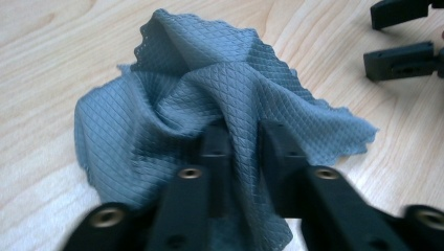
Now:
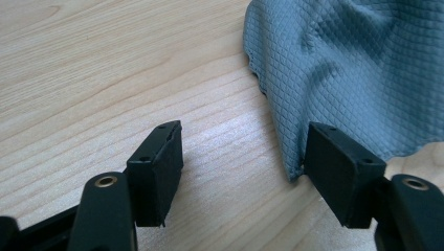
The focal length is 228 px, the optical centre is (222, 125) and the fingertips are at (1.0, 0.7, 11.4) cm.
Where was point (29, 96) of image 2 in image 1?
out of view
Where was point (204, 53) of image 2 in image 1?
[36, 166]
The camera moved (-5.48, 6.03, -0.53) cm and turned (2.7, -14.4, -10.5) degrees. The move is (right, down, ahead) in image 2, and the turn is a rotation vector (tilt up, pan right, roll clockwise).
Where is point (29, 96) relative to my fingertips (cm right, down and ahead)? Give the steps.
Match in image 1: out of view, so can't triangulate
Estimated depth ≈ 12.8 cm
Right of the camera = (x - centre x) × depth / focal length = (29 - 222) × 12.8 / 228 = -10.8 cm
Down from the camera = (y - centre y) × depth / focal length = (96 - 125) × 12.8 / 228 = -1.6 cm
From the fingertips = (right, down, depth) - fingertips = (-10.8, -1.6, 12.8) - (1.0, 0.7, 11.4) = (-11.8, -2.3, 1.4) cm
Would the fingertips close on that exact spot? no
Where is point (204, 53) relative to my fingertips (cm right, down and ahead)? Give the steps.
Match in image 1: (36, 166)
Lens distortion: small
With the camera's turn undone = (36, 166) rotated by (-2.7, 14.4, 10.5) degrees = (111, 145)
Shift in x = 111 - 204 = -93 px
Pixels from centre = 111 - 222 = -111 px
Depth = (focal length × move right - pixels from centre × move ahead) / shift = (228 × (-5.48) - (-111) × (-0.53)) / (-93) = (-1249.44 - 58.83) / (-93) = -1308.27 / (-93) = 14.1 cm
Right of the camera = (x - centre x) × depth / focal length = (204 - 222) × 14.1 / 228 = -1.1 cm
Down from the camera = (y - centre y) × depth / focal length = (53 - 125) × 14.1 / 228 = -4.5 cm
From the fingertips = (right, down, depth) - fingertips = (-1.1, -4.5, 14.1) - (1.0, 0.7, 11.4) = (-2.1, -5.2, 2.7) cm
Would the fingertips close on that exact spot? no
